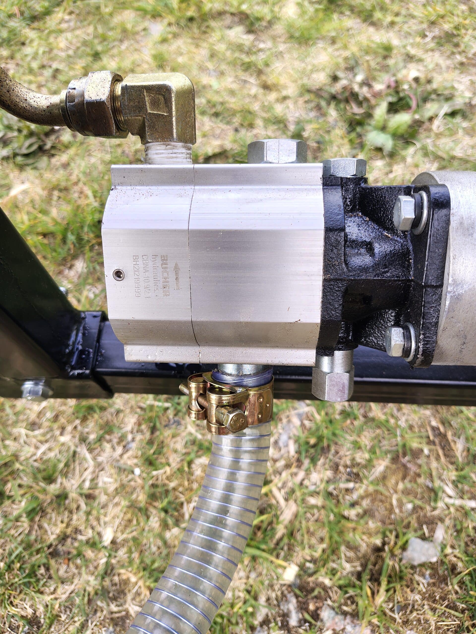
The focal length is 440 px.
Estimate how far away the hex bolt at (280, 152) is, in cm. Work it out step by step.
Edge pixels: (247, 151), (307, 151)
True span ≈ 2.7 cm
Apparent span = 307 − 247 = 60 px
Depth = focal length × true span ÷ apparent span = 440 × 2.7 ÷ 60 = 19.8 cm
